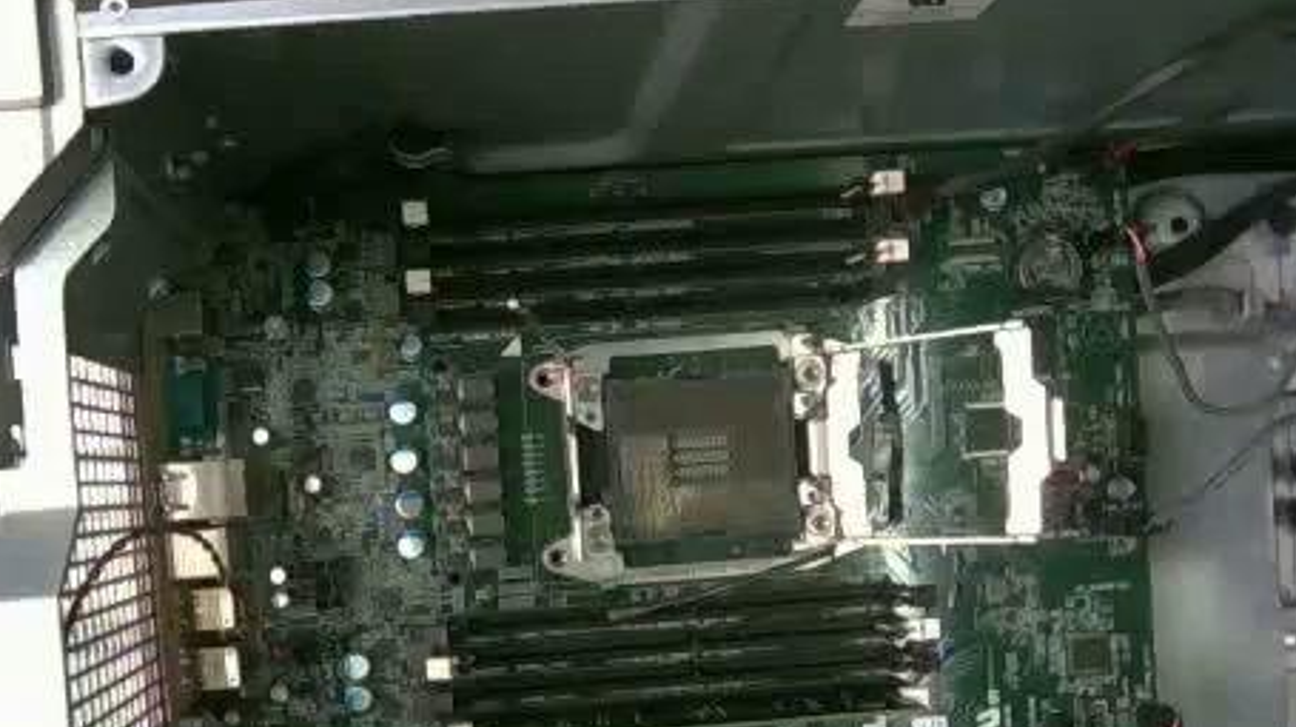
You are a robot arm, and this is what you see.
Query: Does the processor chip near x=699, y=449 fit in 0.1 m of space side to side? True or false?
Result: true
Query: What depth would a depth sensor at the camera report for the processor chip near x=699, y=449 in m?
Result: 0.351 m
